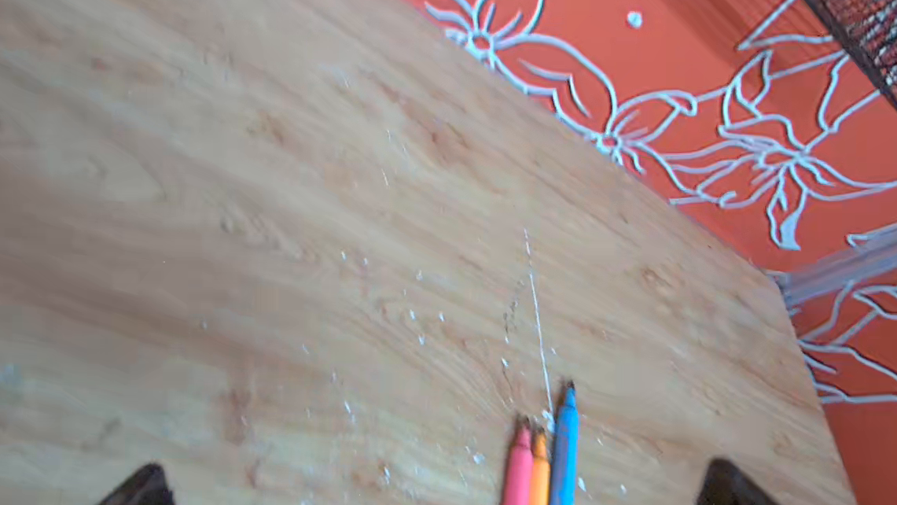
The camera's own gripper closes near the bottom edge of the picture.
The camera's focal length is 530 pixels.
> Estimate depth: the blue pen located at column 564, row 460. A rough figure will do.
~390 millimetres
> Where is the blue pen located at column 564, row 460 left-right relative to the gripper fingers, and how far? A rough figure will do.
right 104 millimetres
